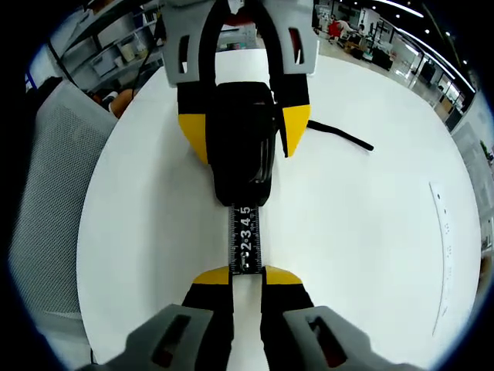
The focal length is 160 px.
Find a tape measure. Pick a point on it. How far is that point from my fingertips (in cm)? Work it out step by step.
Where the fingertips would meet: at (254, 265), depth: about 12.5 cm
Tape measure: at (245, 262), depth: about 11.5 cm
Ahead = object depth - fingertip depth = 11.5 - 12.5 = -1.0 cm
Right of the fingertips: about -0.7 cm
Down from the fingertips: about -0.8 cm
Straight-line distance = sqrt(ahead^2 + right^2 + down^2) = sqrt((-1.0)^2 + (-0.7)^2 + (-0.8)^2) = 1.5 cm
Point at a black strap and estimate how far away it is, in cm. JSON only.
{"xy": [314, 125], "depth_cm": 18.1}
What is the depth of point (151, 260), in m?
0.127
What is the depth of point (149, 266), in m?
0.124
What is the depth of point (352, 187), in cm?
15.0
